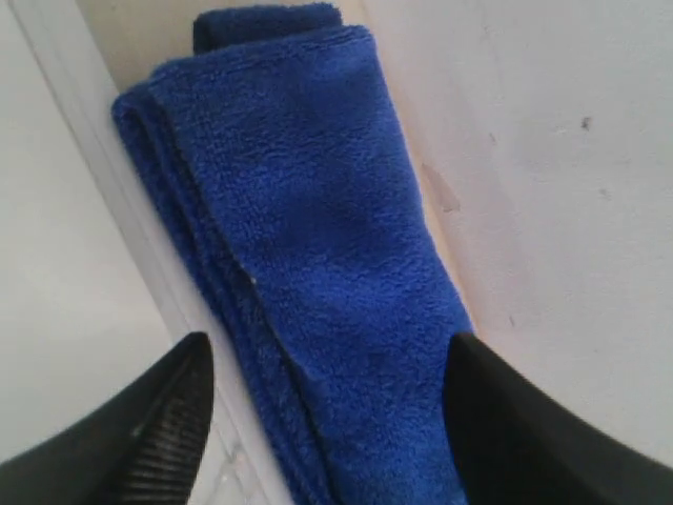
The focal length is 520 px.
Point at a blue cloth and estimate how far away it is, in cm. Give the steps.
Position in the image: (317, 264)
Opposite edges: (206, 302), (426, 227)
Span in pixels = sqrt((426 - 206)**2 + (302 - 227)**2) = 232 px
Actual span ~ 6.4 cm
Depth = focal length * actual span / span in pixels = 520 * 6.4 / 232 = 14.3 cm
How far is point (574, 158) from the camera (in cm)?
15.7
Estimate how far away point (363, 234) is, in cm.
13.6
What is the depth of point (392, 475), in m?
0.141
